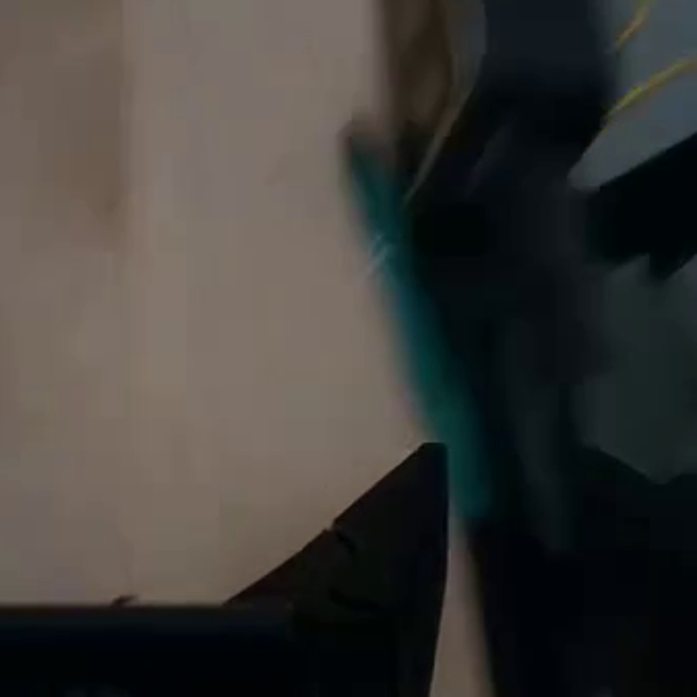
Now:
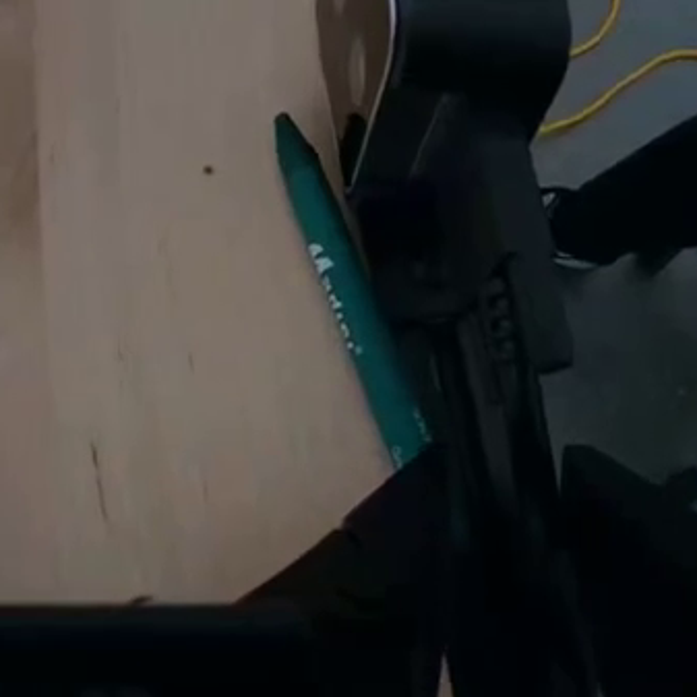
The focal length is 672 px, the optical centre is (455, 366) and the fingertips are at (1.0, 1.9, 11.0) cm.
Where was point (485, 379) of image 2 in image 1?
[525, 380]
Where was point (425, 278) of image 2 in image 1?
[475, 272]
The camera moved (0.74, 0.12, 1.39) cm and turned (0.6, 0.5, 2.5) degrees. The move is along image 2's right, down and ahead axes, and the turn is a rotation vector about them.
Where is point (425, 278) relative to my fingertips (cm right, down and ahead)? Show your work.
Same point in image 1: (475, 272)
Lens distortion: small
Corrected for the turn = (475, 272) rotated by (-0.6, -0.5, -2.5) degrees = (465, 279)
Parallax in x = 465 - 425 = 40 px
Pixels from centre = 465 - 455 = 10 px
Depth = (focal length * move right - pixels from centre * move ahead) / parallax = (672 * 0.74 - 10 * 1.39) / 40 = (497.28 - 13.9) / 40 = 483.38 / 40 = 12.1 cm
Right of the camera = (x - centre x) * depth / focal length = (425 - 455) * 12.1 / 672 = -0.5 cm
Down from the camera = (y - centre y) * depth / focal length = (278 - 366) * 12.1 / 672 = -1.6 cm
From the fingertips = (right, down, depth) - fingertips = (-0.5, -1.6, 12.1) - (1.0, 1.9, 11.0) = (-1.5, -3.5, 1.1) cm
Is that point where the fingertips would close? no
